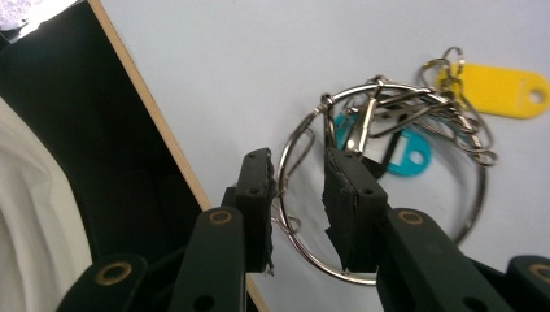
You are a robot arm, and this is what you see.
- Okay, point (173, 27) versus the teal tag at (405, 156): which one's closer to the camera?
- the teal tag at (405, 156)
- What distance is there between the yellow tag at (500, 91) and the teal tag at (405, 156) in cm? Roughly is fine. Don't use digits.
- five centimetres
- Distance from camera to the yellow tag at (500, 91): does it exceed 20 centimetres?
- no
- Okay, point (14, 131) versus point (174, 141): which one's closer to the camera?
- point (174, 141)
- Camera distance of point (112, 79) in cm? Roughly is fine. Don't use digits.
- twenty-seven centimetres
- I need to know which is nearer the camera, point (529, 66) or point (350, 190).
- point (350, 190)
- Checking: how far is point (422, 164) from my camera right now in cm? Roughly is fine. Don't use digits.
- thirteen centimetres
